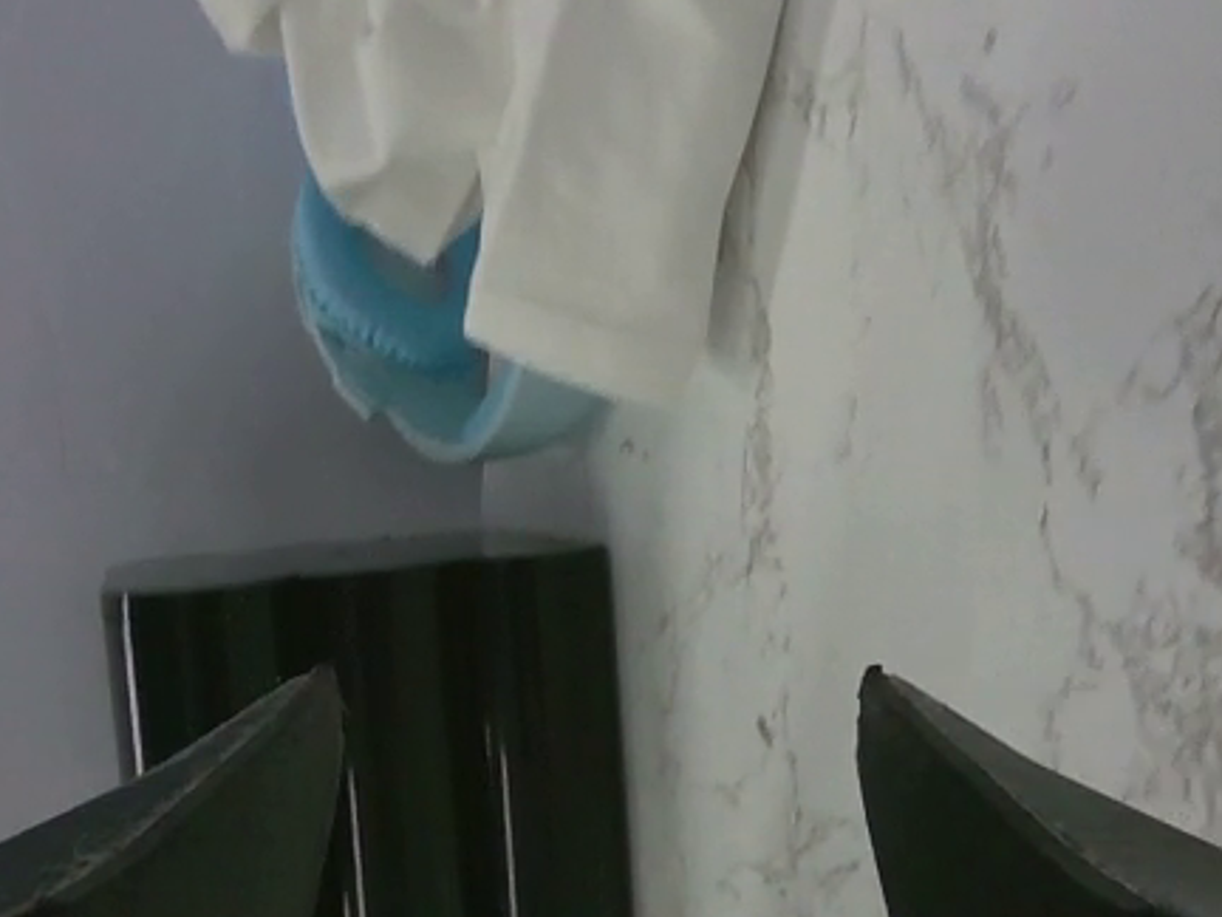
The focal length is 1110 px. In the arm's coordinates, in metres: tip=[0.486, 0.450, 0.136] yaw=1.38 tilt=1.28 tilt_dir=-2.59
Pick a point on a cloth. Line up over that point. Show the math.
Cloth: pixel (524, 46)
Spot straight below the gripper: (1193, 635)
Offset right in the image ≈ -0.138 m
Offset up in the image ≈ 0.136 m
Image right, in the arm's axes = (cos(yaw), sin(yaw)) = (cos(1.38), sin(1.38)) = (0.190, 0.982)
Image up, in the arm's axes = (-sin(yaw), cos(yaw)) = (-0.982, 0.190)
Move = offset right × image right + offset up × image up = -0.138 × (0.190, 0.982) + 0.136 × (-0.982, 0.190) = (-0.160, -0.110) m
Goal = tip + move = (0.486, 0.450) + (-0.160, -0.110) = (0.326, 0.340) m
Length of the move = √((-0.160)² + (-0.110)²) = 0.194 m
Already lined up (within 0.02 m)? 0.194 ≥ 0.02, so no
